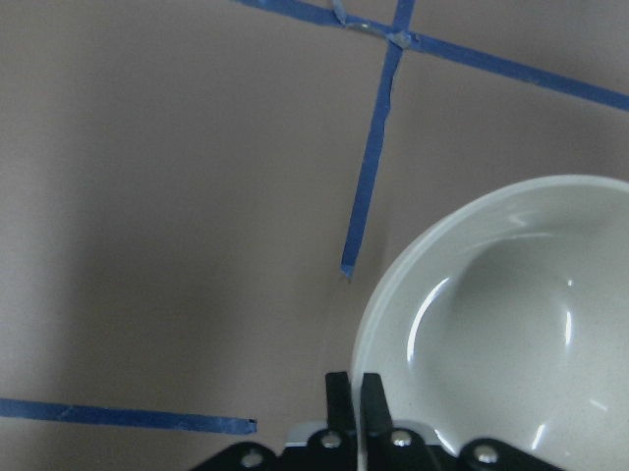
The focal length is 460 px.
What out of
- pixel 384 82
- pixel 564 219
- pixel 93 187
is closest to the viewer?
pixel 564 219

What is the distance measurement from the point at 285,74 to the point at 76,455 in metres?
0.238

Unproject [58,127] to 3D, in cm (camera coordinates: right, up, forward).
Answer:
(-13.1, 5.6, 23.0)

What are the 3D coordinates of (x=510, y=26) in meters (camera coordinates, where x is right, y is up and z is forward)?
(0.115, 0.125, 0.271)

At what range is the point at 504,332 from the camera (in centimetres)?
22.1

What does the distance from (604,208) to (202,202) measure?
0.614 feet

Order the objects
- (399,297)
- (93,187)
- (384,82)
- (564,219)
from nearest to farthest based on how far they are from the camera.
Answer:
(564,219) < (399,297) < (93,187) < (384,82)

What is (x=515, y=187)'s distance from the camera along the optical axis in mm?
174

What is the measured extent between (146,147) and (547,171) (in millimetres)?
238

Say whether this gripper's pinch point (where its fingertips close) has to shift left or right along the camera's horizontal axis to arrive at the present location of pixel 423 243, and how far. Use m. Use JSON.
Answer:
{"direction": "right", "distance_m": 0.028}

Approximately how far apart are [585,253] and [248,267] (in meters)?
0.165

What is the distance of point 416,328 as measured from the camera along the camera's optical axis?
0.219 metres

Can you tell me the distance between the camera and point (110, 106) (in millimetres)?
234

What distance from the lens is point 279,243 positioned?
0.258 metres

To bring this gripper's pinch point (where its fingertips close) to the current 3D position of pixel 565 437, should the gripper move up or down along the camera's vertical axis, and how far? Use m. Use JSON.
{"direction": "down", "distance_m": 0.035}

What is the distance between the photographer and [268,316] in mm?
261

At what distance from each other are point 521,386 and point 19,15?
305mm

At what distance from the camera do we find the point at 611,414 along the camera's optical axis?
0.657 feet

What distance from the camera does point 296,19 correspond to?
9.72 inches

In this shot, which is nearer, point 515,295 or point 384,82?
point 515,295

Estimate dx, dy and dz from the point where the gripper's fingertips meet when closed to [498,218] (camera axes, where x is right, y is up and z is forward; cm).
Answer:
(6.2, 6.5, 2.6)

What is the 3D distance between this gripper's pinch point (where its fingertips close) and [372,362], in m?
0.035

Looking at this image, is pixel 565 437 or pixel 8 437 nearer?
pixel 565 437

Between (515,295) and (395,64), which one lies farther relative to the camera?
(395,64)

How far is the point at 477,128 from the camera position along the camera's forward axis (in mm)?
273

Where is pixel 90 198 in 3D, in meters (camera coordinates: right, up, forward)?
(-0.117, 0.020, 0.237)

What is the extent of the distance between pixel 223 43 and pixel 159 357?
174 millimetres
